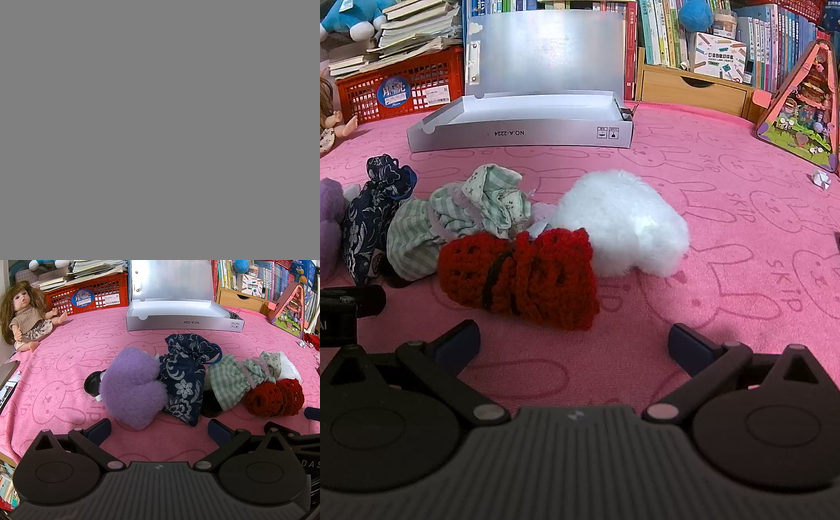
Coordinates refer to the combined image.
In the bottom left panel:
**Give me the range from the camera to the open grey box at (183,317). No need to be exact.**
That's 31 centimeters.

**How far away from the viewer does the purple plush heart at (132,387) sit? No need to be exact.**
14 centimeters from the camera.

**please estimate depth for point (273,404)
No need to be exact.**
I'd say 13 centimeters.

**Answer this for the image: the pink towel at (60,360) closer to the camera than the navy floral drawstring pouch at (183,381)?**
No.

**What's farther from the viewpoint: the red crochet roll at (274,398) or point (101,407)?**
My answer is point (101,407).

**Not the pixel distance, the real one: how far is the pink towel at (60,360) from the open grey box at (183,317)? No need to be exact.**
Approximately 28 centimeters.

